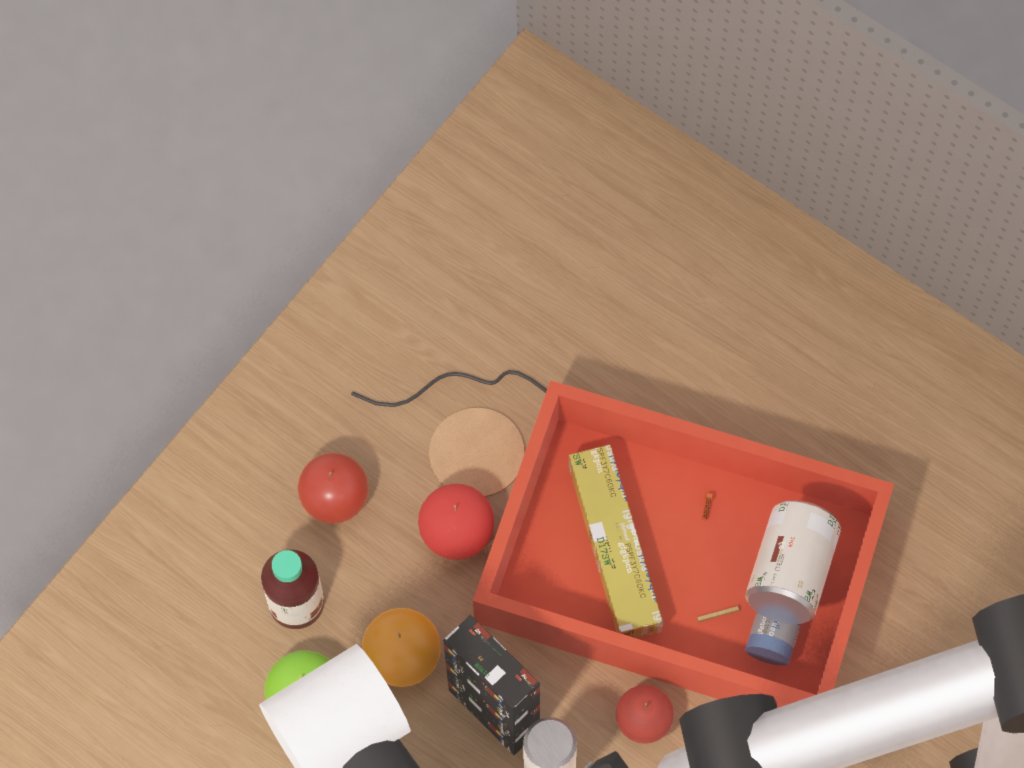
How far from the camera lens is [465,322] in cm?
307.8

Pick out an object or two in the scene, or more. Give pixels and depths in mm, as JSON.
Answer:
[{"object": "can", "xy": [793, 562], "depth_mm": 2832}, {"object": "coaster", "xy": [477, 450], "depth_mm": 3016}]

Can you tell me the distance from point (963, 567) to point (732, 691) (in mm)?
297

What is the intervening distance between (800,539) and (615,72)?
626 millimetres

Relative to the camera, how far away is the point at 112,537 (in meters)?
2.986

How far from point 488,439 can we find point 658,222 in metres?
0.324

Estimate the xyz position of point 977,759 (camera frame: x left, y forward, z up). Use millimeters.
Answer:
(-427, 2550, -345)

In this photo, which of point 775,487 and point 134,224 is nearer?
point 775,487

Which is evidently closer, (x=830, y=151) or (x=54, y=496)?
(x=830, y=151)

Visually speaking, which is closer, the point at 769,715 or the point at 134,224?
the point at 769,715

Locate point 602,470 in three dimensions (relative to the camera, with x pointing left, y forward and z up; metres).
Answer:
(-0.097, 2.968, -0.092)

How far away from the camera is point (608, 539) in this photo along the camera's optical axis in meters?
2.939

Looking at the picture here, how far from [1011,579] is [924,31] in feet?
4.891

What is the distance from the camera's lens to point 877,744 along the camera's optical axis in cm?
227.5

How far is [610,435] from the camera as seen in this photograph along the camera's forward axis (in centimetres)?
302.1

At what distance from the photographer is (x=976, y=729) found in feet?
9.503

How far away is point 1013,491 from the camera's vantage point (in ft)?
9.831

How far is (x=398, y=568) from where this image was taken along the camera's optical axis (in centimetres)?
297.0
